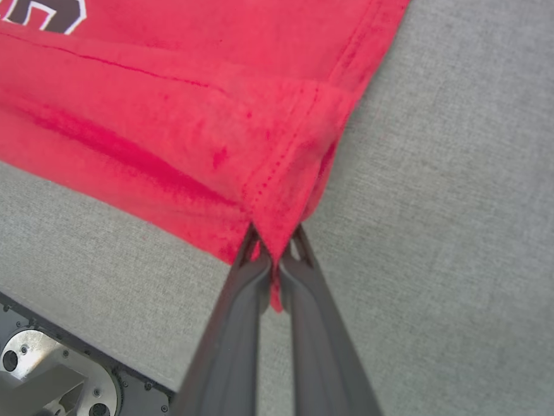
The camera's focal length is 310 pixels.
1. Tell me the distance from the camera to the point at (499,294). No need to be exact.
0.15 meters.
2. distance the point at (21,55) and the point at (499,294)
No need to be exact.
0.27 meters.
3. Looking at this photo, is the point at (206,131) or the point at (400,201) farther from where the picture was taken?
The point at (400,201).
